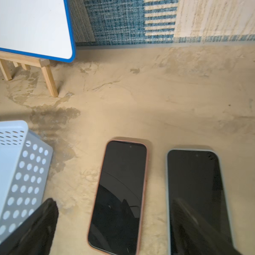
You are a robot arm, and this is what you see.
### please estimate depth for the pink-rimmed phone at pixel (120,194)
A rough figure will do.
Approx. 221 mm.

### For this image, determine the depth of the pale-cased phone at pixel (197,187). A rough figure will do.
Approx. 203 mm.

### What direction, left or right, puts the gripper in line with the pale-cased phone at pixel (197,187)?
Right.

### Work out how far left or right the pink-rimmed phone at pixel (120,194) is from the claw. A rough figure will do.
8 mm right.

